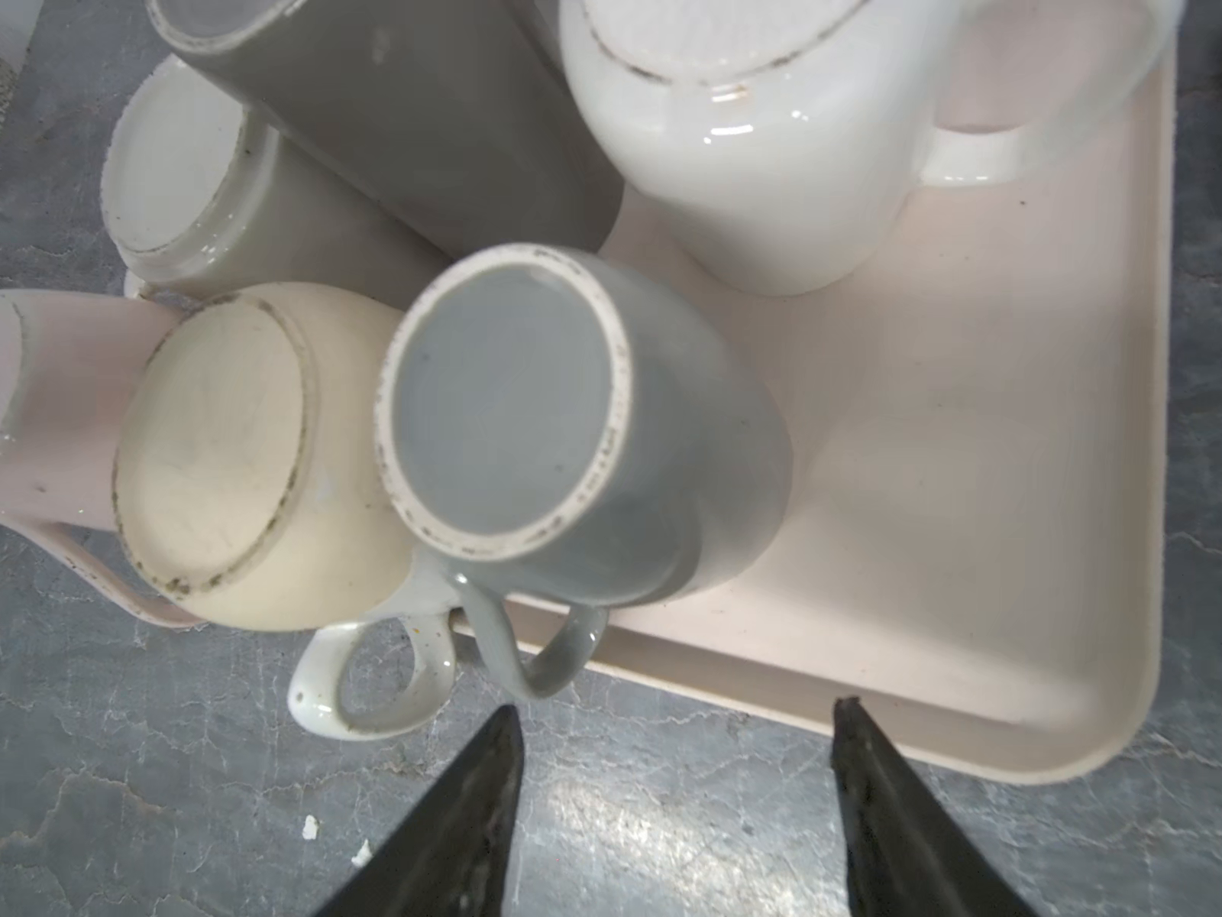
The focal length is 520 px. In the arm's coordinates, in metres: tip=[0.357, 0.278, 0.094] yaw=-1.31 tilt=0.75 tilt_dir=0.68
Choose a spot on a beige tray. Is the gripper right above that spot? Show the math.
Beige tray: at (958, 636)
Spot straight below the gripper: (755, 657)
Error right in the image: about 0.058 m
Error up in the image: about 0.009 m
Image right, in the arm's axes = (cos(yaw), sin(yaw)) = (cos(-1.31), sin(-1.31)) = (0.258, -0.966)
Image up, in the arm's axes = (-sin(yaw), cos(yaw)) = (0.966, 0.258)
Move = error right * image right + error up * image up = 0.058 * (0.258, -0.966) + 0.009 * (0.966, 0.258) = (0.024, -0.054) m
New position = tip + move = (0.357, 0.278) + (0.024, -0.054) = (0.381, 0.224) m
Distance to move = sqrt(0.024^2 + (-0.054)^2) = 0.059 m
Lined up (within 0.02 m)? 0.059 >= 0.02, so no
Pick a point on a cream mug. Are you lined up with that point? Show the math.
Cream mug: at (244, 452)
Spot straight below the gripper: (755, 657)
Error right in the image: about -0.097 m
Error up in the image: about 0.052 m
Image right, in the arm's axes = (cos(yaw), sin(yaw)) = (cos(-1.31), sin(-1.31)) = (0.258, -0.966)
Image up, in the arm's axes = (-sin(yaw), cos(yaw)) = (0.966, 0.258)
Move = error right * image right + error up * image up = -0.097 * (0.258, -0.966) + 0.052 * (0.966, 0.258) = (0.025, 0.107) m
New position = tip + move = (0.357, 0.278) + (0.025, 0.107) = (0.382, 0.385) m
Distance to move = sqrt(0.025^2 + 0.107^2) = 0.110 m
Lined up (within 0.02 m)? 0.110 >= 0.02, so no
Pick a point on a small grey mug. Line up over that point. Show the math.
Small grey mug: at (511, 399)
Spot straight below the gripper: (755, 657)
Error right in the image: about -0.020 m
Error up in the image: about 0.055 m
Image right, in the arm's axes = (cos(yaw), sin(yaw)) = (cos(-1.31), sin(-1.31)) = (0.258, -0.966)
Image up, in the arm's axes = (-sin(yaw), cos(yaw)) = (0.966, 0.258)
Move = error right * image right + error up * image up = -0.020 * (0.258, -0.966) + 0.055 * (0.966, 0.258) = (0.048, 0.034) m
New position = tip + move = (0.357, 0.278) + (0.048, 0.034) = (0.405, 0.312) m
Distance to move = sqrt(0.048^2 + 0.034^2) = 0.059 m
Lined up already (within 0.02 m)? 0.059 >= 0.02, so no
